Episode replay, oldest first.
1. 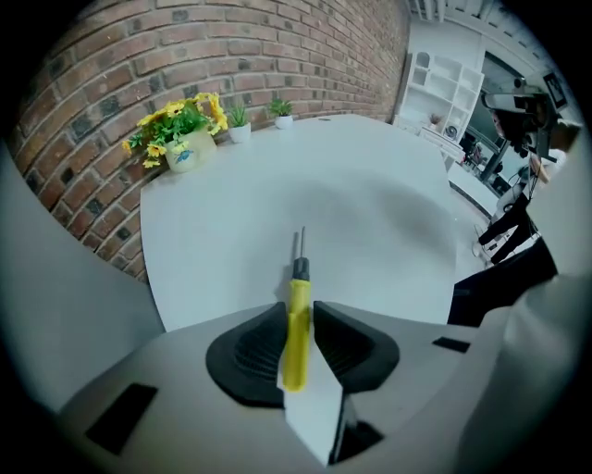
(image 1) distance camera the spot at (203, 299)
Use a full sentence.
Seen from the camera, the spot at (203, 299) lies at a depth of 10.6 cm.
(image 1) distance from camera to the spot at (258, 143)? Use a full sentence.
The picture puts the spot at (258, 143) at a depth of 31.5 cm.
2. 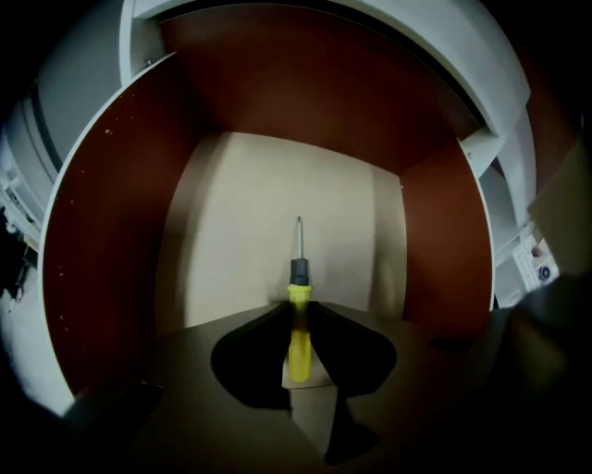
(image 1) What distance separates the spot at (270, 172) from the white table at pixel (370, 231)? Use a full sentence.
distance from the spot at (270, 172) to the white table at pixel (370, 231) is roughly 18.0 cm
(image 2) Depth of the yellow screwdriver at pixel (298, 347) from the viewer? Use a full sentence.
The yellow screwdriver at pixel (298, 347) sits 10.7 cm from the camera.
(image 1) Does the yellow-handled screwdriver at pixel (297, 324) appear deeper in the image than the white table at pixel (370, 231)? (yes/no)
No
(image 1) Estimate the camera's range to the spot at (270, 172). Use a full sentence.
The spot at (270, 172) sits 22.2 cm from the camera.
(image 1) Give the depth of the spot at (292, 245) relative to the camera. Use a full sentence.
As far as I can tell, the spot at (292, 245) is 13.9 cm from the camera.
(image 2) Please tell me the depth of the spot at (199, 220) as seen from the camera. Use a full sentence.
From where the picture was taken, the spot at (199, 220) is about 10.9 cm away.
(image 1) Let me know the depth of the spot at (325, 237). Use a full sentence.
Relative to the camera, the spot at (325, 237) sits at a depth of 14.4 cm.
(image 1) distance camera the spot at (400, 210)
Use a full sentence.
The camera is separated from the spot at (400, 210) by 17.0 cm.
